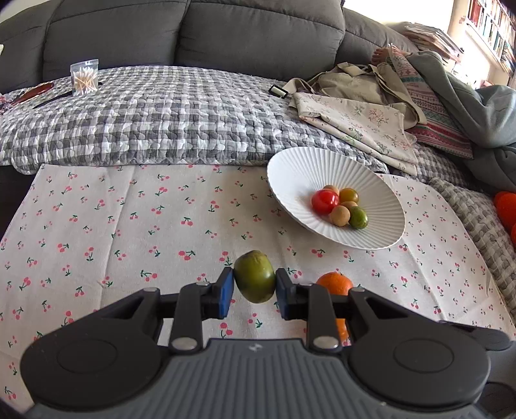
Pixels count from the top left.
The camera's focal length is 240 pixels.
> Imagine someone sliding the bag at pixel (358, 106) over to the green fruit at pixel (255, 280). Right or left, in the image?
Left.
> Image-space vertical direction of the green fruit at pixel (255, 280) relative to the bag at pixel (358, 106): up or down?
Down.
> Seen from the camera, does the bag at pixel (358, 106) appear farther or closer than the green fruit at pixel (255, 280)?
Farther.
> Is the 2 inches finger gap too small to fit the green fruit at pixel (255, 280)?
No.
